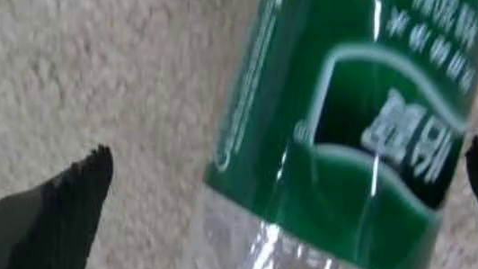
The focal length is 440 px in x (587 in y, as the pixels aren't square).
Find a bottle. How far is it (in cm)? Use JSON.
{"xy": [329, 174], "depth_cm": 9.1}
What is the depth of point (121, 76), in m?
0.147
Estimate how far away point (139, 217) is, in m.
0.145
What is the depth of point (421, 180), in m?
0.093
